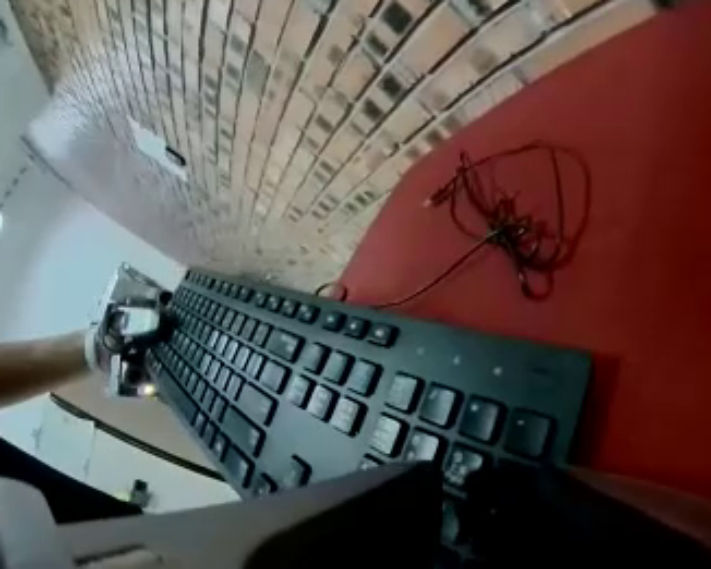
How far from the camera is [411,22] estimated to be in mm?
406

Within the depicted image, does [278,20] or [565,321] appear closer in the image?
[565,321]

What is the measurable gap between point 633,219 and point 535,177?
11.8 centimetres

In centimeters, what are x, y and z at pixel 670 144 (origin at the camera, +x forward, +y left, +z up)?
(12.4, -17.1, 8.7)

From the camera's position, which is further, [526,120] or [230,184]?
[230,184]

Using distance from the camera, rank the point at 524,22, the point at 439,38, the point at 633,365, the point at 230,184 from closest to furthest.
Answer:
1. the point at 633,365
2. the point at 524,22
3. the point at 439,38
4. the point at 230,184

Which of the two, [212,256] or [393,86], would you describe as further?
[212,256]

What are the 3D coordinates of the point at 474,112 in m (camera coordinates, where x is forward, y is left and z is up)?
(0.478, -0.172, 0.282)

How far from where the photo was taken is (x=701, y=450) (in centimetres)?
6.0

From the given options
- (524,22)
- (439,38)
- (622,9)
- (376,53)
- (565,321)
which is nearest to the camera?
(565,321)

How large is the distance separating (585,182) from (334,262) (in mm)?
1442

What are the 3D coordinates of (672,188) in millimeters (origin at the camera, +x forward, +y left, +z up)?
(112, -154, 54)

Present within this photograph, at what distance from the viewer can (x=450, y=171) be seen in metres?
0.429

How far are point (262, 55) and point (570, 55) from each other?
0.574 meters

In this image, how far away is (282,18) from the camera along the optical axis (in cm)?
52.0

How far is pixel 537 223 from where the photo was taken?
202 millimetres

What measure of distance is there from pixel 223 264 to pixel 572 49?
3.639m

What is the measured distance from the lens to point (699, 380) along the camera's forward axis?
0.071 meters

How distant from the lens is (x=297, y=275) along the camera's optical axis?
2.237 meters

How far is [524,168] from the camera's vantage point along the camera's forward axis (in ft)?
0.842

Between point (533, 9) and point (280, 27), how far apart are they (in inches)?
17.23

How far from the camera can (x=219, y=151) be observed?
44.94 inches

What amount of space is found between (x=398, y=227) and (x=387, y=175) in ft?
1.080
